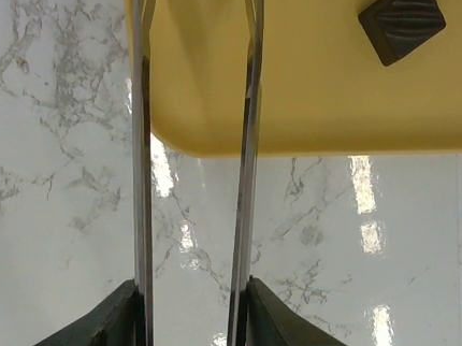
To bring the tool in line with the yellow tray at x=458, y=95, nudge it right.
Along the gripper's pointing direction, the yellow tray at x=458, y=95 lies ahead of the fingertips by 98 millimeters.
